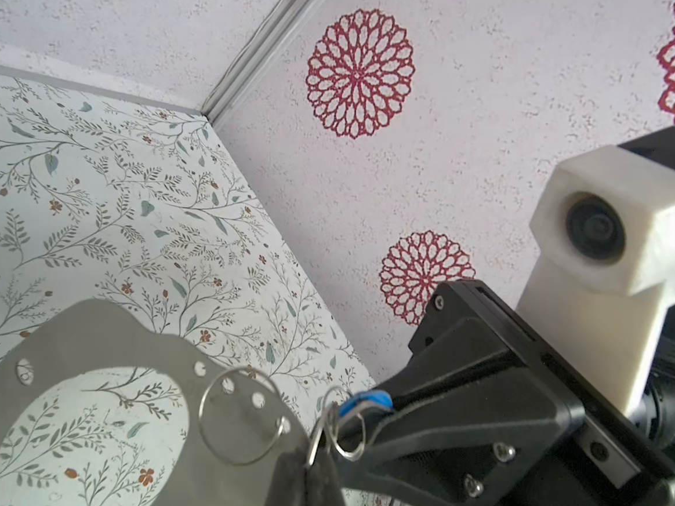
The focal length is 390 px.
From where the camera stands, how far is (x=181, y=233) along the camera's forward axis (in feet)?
1.74

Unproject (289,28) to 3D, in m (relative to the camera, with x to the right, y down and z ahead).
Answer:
(-0.096, -0.405, 0.741)

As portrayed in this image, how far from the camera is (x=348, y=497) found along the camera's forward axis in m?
0.51

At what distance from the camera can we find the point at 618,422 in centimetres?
14.5

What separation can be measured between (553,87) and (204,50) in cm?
58.7

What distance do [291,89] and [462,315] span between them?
698 millimetres

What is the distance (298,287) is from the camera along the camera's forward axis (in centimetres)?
69.1

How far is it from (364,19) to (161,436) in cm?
69.0

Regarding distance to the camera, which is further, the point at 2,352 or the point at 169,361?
the point at 169,361

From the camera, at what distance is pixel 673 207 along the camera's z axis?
0.10 metres

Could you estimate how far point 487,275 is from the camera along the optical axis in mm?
695

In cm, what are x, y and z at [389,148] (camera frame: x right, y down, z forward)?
(9.1, -18.1, 72.3)

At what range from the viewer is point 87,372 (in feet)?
1.11

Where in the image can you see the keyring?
(274, 379)

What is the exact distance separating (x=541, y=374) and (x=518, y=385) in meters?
0.01

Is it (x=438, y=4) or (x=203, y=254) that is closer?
(x=203, y=254)

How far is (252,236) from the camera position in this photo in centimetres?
66.5

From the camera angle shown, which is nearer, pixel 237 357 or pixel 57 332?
pixel 57 332
